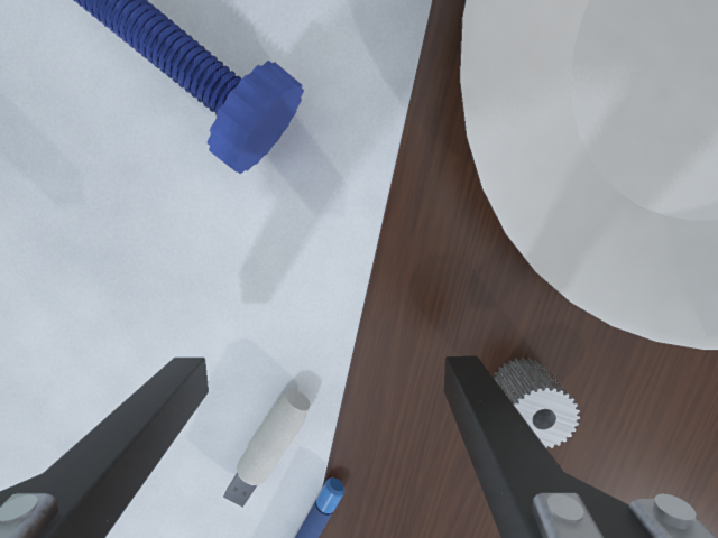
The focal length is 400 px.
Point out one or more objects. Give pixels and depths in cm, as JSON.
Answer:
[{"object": "plug", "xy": [268, 446], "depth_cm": 13.3}, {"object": "bolt", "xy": [209, 81], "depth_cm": 9.9}, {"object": "gear", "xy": [539, 395], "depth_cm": 11.7}]

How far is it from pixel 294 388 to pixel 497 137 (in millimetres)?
103

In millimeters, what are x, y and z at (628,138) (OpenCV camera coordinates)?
(77, -37, 114)

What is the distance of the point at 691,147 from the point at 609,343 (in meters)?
0.063

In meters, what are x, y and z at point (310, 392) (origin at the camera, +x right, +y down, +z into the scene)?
(-0.017, 0.044, 0.141)

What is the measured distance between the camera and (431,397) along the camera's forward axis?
140mm

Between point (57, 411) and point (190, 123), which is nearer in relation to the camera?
point (190, 123)

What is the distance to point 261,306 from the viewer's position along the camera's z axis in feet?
0.440

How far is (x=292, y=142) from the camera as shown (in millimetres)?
121

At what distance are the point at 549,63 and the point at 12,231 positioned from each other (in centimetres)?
17.0

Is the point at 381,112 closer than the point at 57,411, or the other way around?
the point at 381,112

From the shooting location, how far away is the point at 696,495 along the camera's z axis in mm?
146

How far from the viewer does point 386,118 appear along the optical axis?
0.119 m

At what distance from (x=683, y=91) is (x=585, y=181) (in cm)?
3.5

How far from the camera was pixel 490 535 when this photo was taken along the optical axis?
15.3cm

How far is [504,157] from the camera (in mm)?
103

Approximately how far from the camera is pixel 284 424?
130 mm
